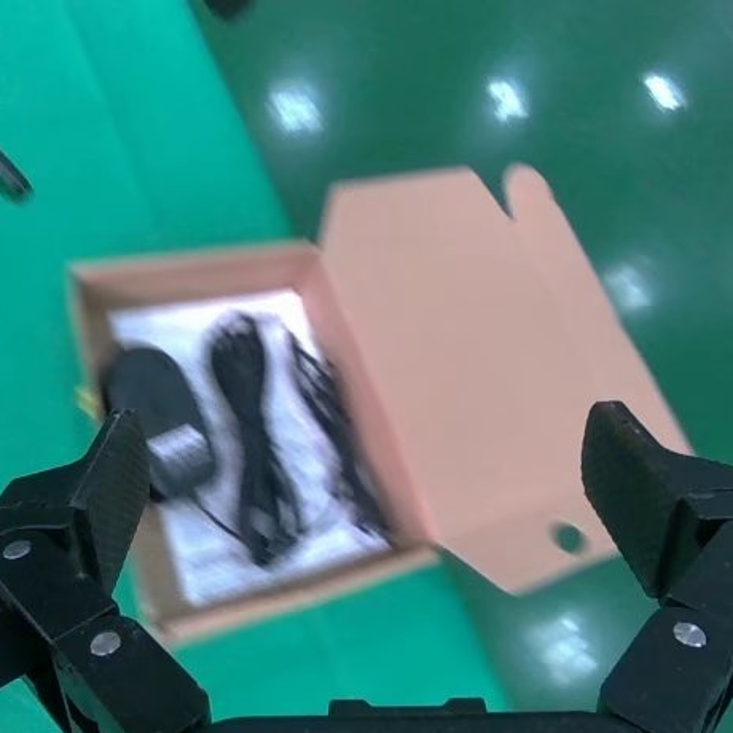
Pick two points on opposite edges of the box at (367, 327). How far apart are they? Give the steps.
True size ~ 29.3 cm
Edges: (334, 187), (423, 564)
Apparent size = sqrt((423 - 334)**2 + (564 - 187)**2) = 387 px
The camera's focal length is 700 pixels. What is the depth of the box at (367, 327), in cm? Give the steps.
Depth = focal length * true size / apparent size = 700 * 29.3 / 387 = 53.0 cm
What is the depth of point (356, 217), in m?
0.54
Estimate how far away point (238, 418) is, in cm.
49.2
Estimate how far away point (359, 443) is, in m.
0.50
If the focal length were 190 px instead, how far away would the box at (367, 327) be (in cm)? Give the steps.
Depth = focal length * true size / apparent size = 190 * 29.3 / 387 = 14.4 cm
